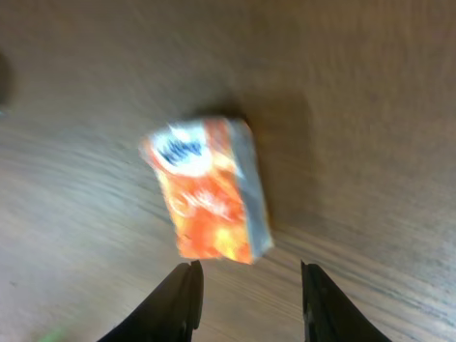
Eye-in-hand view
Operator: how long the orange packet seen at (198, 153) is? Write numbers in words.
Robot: Seven centimetres.
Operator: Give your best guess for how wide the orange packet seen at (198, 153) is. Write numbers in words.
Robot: Five centimetres.
